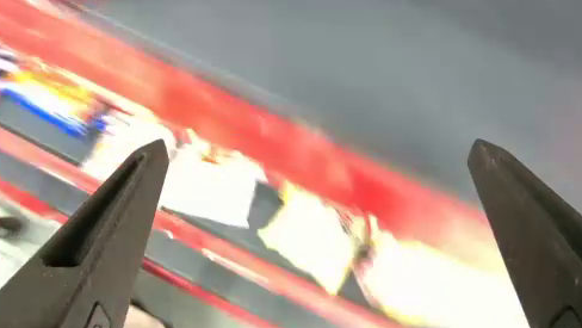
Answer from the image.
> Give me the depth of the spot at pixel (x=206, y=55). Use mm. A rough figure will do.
roughly 240 mm
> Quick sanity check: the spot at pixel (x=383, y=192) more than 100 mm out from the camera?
yes
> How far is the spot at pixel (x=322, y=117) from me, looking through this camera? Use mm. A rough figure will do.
roughly 235 mm
